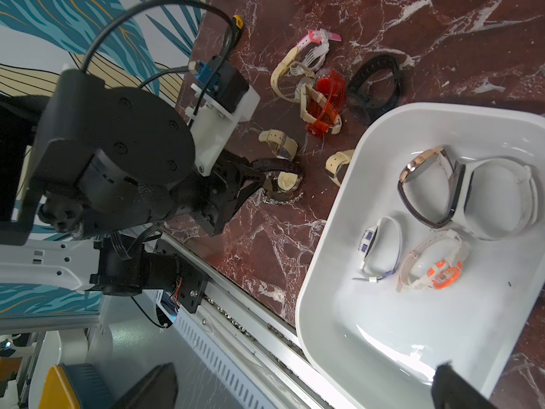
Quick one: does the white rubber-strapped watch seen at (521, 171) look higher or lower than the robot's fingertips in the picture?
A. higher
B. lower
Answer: A.
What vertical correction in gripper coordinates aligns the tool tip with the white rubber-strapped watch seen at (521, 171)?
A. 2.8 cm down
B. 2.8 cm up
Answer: B.
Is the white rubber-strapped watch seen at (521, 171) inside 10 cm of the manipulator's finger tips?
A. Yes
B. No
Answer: B.
